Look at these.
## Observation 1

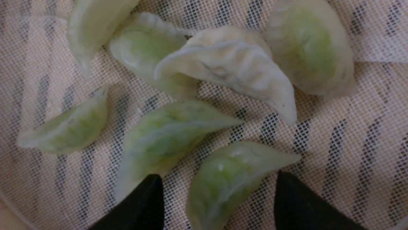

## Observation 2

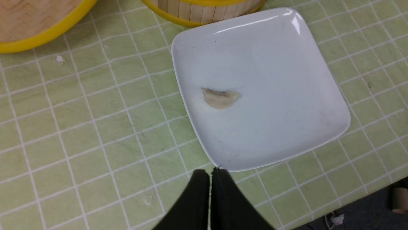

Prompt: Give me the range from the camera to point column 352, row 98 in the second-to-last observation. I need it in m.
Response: 0.112 m

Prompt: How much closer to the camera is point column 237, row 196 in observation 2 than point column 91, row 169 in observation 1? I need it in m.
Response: 0.046 m

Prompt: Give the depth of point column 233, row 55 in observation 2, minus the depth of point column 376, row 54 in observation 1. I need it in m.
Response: 0.346 m

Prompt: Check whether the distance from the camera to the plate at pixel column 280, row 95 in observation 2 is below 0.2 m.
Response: no

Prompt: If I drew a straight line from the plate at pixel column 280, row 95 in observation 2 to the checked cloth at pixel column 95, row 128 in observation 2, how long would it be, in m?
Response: 0.277 m

